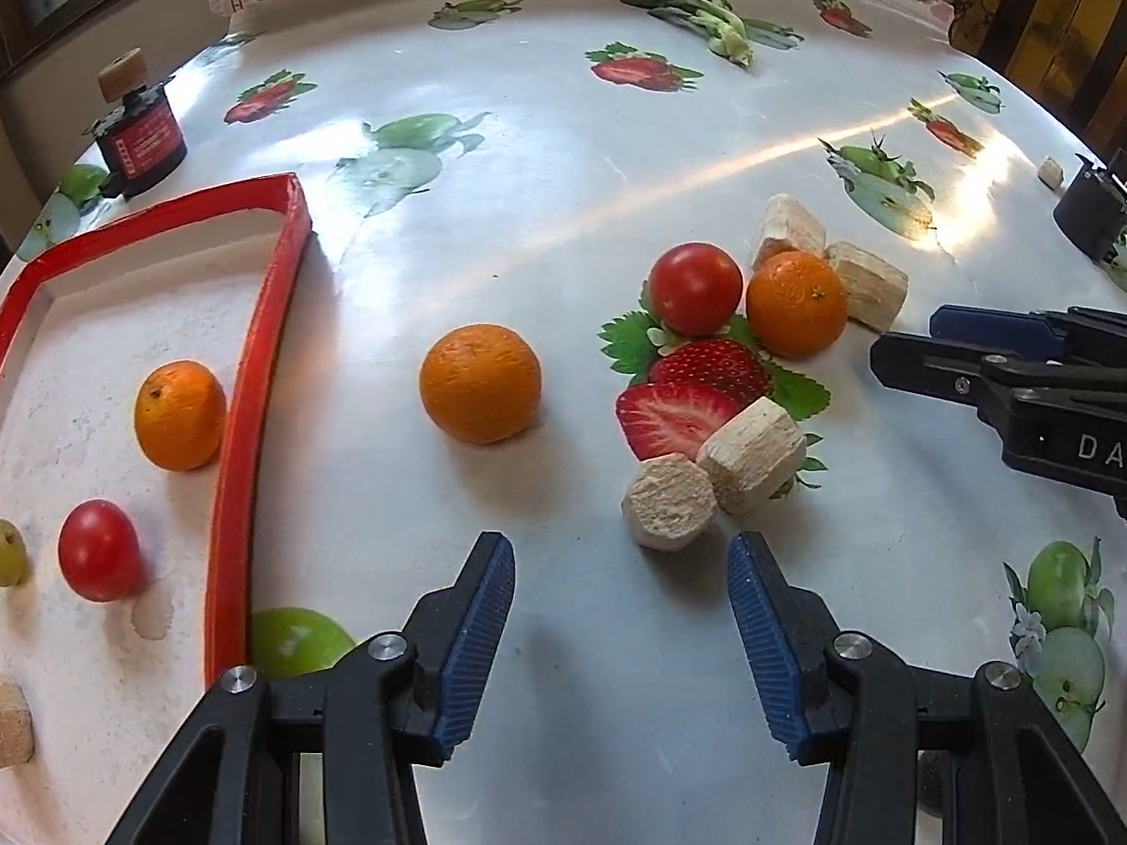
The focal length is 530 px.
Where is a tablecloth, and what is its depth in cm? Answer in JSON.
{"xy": [559, 126], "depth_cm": 25.2}
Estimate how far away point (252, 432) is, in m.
0.13
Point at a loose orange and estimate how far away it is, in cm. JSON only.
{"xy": [480, 394], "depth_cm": 13.8}
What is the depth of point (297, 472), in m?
0.14
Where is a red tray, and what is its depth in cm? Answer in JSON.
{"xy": [254, 367], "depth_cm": 13.3}
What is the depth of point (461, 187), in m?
0.22
